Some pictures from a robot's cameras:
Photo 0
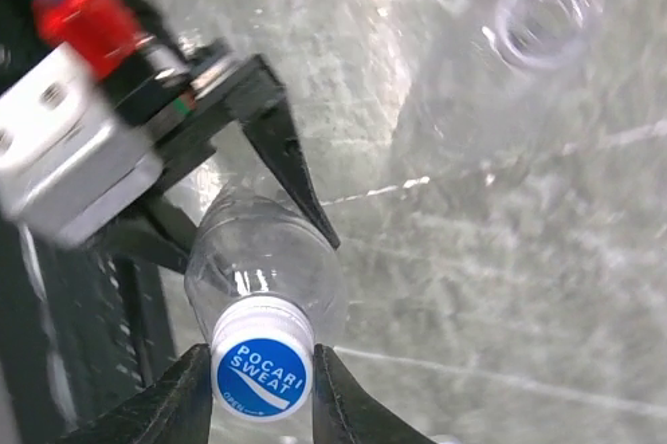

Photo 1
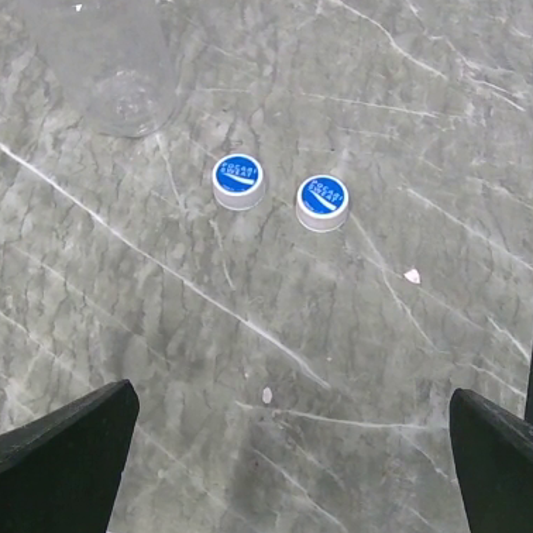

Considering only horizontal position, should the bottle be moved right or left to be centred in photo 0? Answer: left
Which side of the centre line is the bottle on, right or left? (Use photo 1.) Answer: left
